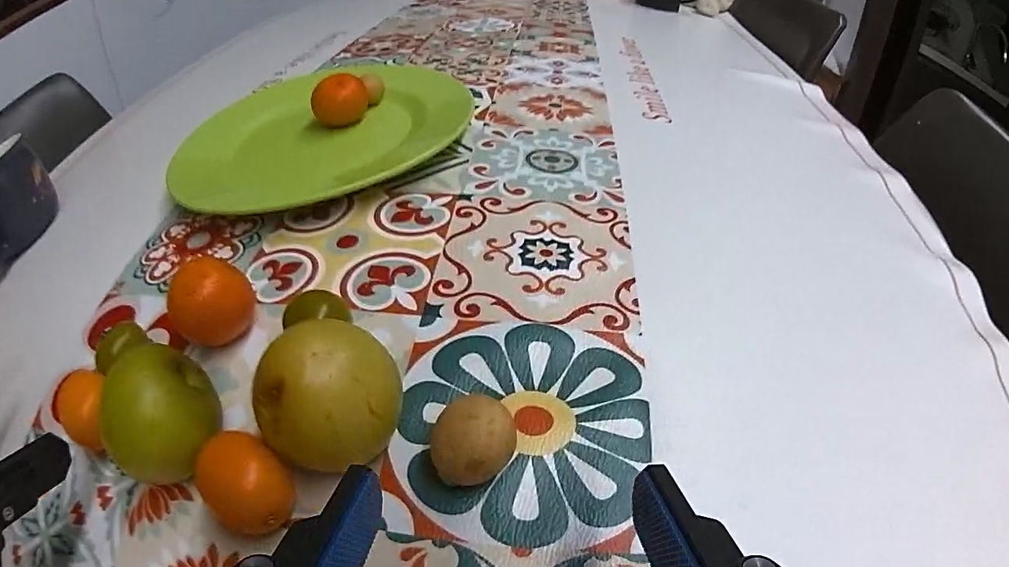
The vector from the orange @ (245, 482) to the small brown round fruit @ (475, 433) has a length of 7 cm.
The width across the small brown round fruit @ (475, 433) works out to 3 cm.
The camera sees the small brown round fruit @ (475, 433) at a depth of 14 cm.
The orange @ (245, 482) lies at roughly 12 cm from the camera.
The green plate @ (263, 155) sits 28 cm from the camera.
